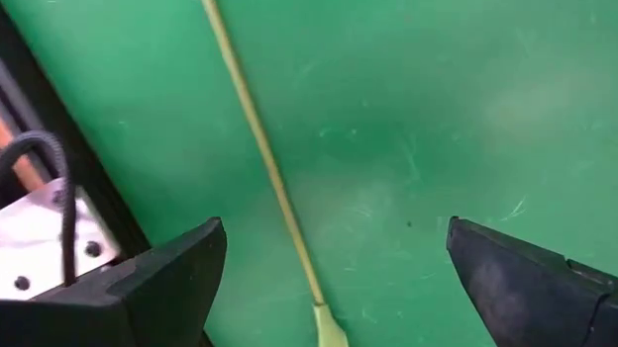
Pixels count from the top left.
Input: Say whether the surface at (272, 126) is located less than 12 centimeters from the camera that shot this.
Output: no
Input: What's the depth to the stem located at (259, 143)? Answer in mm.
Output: Estimated at 163 millimeters.
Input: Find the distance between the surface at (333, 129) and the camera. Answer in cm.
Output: It's about 15.8 centimeters away.
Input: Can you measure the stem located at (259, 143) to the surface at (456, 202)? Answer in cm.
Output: They're about 10.3 centimeters apart.
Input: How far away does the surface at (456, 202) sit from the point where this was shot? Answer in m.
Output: 0.160 meters.
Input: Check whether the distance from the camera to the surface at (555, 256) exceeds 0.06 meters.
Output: yes
